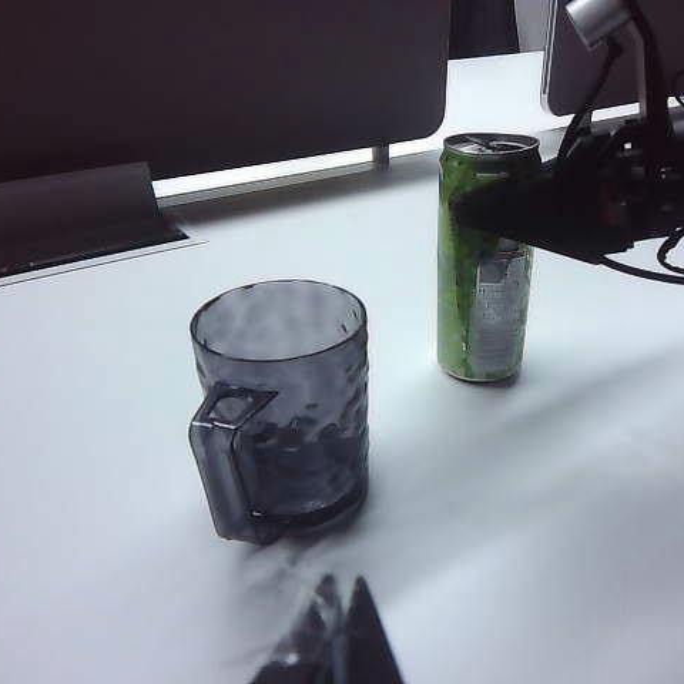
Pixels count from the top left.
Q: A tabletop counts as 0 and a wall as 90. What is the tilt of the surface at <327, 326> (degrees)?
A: 88
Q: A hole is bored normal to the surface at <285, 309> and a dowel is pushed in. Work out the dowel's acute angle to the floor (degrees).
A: 2
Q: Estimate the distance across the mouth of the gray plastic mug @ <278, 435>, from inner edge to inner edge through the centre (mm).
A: 66
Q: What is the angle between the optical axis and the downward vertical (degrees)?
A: 60
